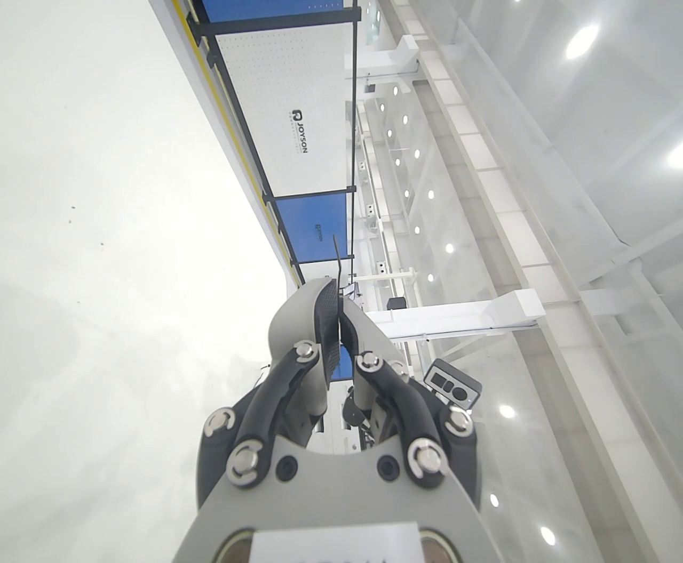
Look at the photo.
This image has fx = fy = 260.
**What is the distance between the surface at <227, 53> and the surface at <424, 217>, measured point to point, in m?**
About 4.633 m

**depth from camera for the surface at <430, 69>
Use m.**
About 4.243 m

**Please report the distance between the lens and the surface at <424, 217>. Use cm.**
About 535.3 cm

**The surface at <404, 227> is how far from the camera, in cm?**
About 591.2 cm

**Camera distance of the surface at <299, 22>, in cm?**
About 145.9 cm

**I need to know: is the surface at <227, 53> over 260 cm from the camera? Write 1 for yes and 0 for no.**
0

